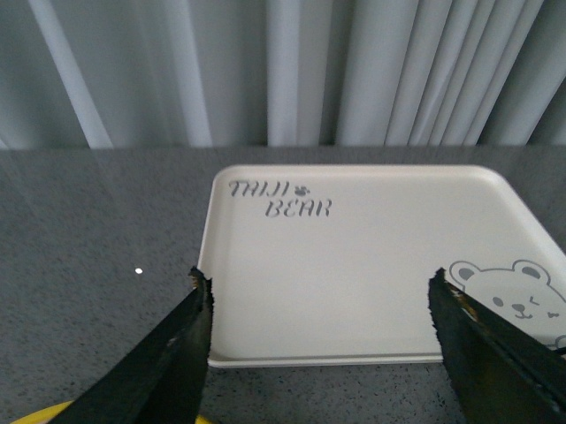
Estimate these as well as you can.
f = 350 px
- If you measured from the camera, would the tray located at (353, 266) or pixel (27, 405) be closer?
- Pixel (27, 405).
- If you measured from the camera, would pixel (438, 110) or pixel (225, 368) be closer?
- Pixel (225, 368).
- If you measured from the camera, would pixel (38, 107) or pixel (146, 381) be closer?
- Pixel (146, 381).
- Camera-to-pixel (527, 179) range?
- 20.2 inches.
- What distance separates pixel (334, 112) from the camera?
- 21.0 inches.
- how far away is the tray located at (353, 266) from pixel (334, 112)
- 9.9 inches.
